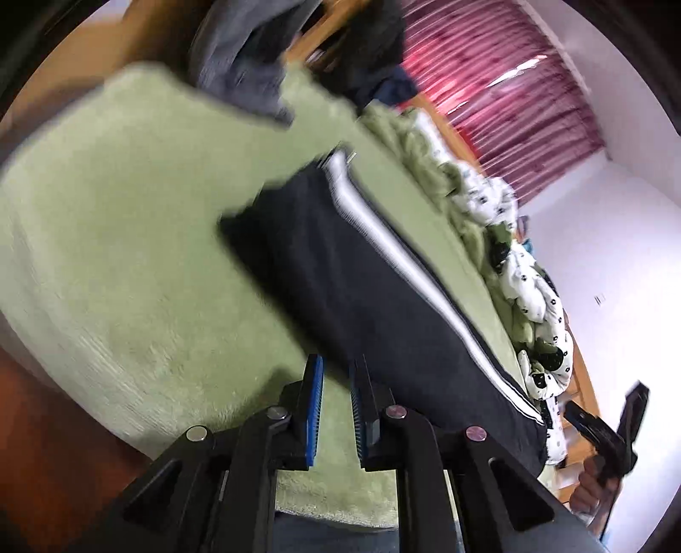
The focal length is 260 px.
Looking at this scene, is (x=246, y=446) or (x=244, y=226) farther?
(x=244, y=226)

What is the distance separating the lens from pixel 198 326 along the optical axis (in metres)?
0.103

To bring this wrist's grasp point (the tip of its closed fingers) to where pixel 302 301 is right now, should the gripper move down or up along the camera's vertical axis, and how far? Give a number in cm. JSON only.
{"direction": "up", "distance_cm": 3.1}

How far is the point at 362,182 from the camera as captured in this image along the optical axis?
1.291ft

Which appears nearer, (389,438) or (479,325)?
(389,438)

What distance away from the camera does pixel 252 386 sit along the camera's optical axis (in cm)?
11.2

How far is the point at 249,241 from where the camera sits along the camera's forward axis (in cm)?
14.8

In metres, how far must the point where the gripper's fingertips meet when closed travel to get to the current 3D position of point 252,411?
0.048

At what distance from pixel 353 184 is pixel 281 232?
169 millimetres

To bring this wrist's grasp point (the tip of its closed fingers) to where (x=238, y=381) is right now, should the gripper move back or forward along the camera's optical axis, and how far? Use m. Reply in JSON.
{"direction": "back", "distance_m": 0.023}

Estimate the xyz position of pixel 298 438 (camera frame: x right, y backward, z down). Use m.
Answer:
(-0.012, -0.070, 0.043)

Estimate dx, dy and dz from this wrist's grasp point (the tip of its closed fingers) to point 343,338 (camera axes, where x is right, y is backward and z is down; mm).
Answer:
(5, -28, -9)

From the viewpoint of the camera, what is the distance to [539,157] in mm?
1784

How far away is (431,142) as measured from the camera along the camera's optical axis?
0.754 metres

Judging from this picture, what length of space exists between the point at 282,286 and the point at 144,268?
3.11 inches

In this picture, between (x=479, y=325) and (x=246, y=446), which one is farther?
(x=479, y=325)

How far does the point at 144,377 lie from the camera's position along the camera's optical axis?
77 millimetres

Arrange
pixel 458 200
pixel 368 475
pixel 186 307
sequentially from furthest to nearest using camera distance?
pixel 458 200 → pixel 368 475 → pixel 186 307

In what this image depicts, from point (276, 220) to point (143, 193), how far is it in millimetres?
80

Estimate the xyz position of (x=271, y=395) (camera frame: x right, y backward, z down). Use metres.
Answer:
(-0.031, -0.116, 0.048)

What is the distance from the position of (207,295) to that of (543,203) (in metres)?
3.257

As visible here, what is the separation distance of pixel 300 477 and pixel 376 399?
65mm

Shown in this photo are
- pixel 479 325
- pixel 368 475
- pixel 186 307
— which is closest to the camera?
pixel 186 307

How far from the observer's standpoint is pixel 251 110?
0.746ft

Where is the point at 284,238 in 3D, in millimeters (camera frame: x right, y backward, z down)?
(-30, -148, -33)

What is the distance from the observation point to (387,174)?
0.570 meters
